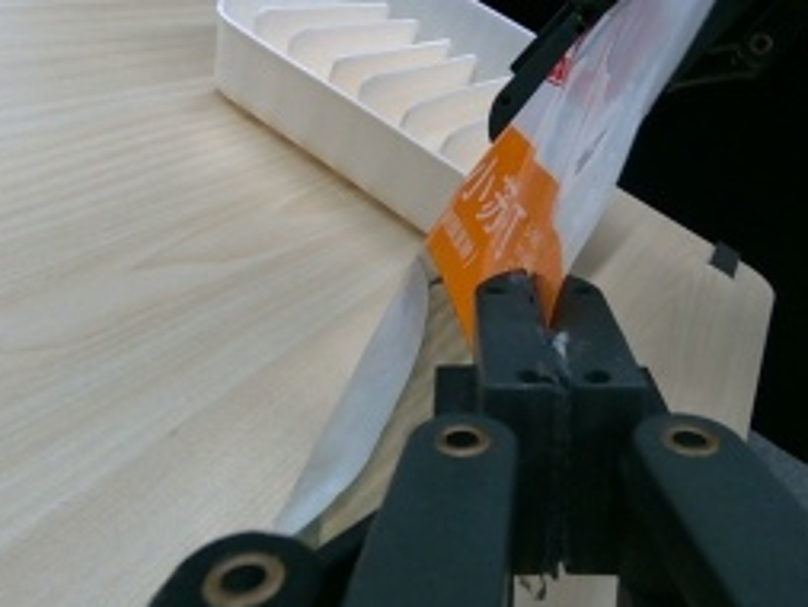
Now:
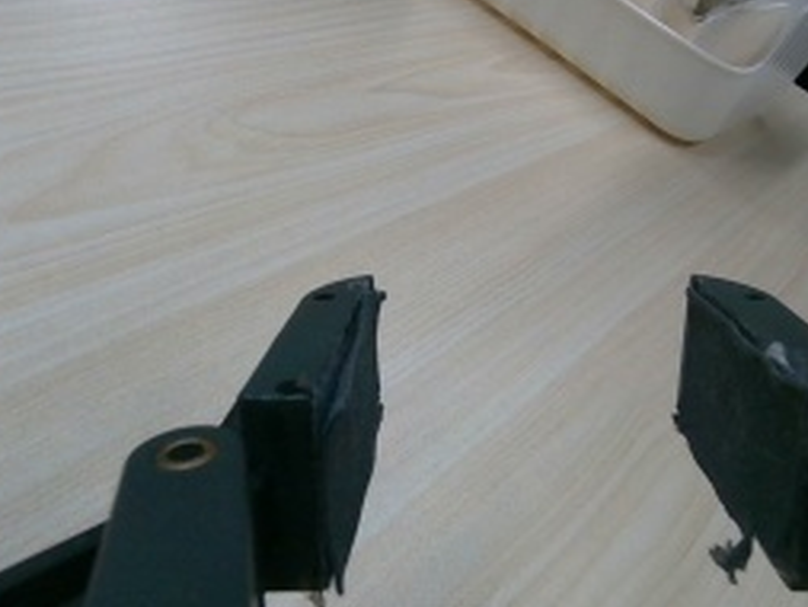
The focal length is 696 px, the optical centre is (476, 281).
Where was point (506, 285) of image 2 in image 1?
[289, 497]
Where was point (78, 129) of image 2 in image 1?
out of view
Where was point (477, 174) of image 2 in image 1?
[260, 354]
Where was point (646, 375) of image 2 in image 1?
hidden
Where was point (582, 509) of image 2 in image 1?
out of view
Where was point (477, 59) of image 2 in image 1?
[265, 203]
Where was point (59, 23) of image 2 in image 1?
out of view
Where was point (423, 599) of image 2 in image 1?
out of view
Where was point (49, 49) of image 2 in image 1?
out of view
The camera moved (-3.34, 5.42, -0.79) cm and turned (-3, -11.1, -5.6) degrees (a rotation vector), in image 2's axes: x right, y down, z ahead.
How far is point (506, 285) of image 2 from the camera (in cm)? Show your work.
Same point in image 1: (289, 497)
Lens distortion: small
Corrected for the turn = (289, 497) rotated by (3, 11.1, 5.6) degrees = (412, 439)
Disparity in y = 439 − 285 = 154 px
Pixels from centre = 439 − 281 = 158 px
Depth = (focal length × move down − pixels from centre × move ahead) ÷ disparity = (696 × 5.42 − 158 × (-0.79)) ÷ 154 = (3772.32 − (-124.82)) ÷ 154 = 3897.14 ÷ 154 = 25.3 cm
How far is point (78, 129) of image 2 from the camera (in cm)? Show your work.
Same point in image 1: out of view, so can't triangulate
Depth ≈ 23.1 cm
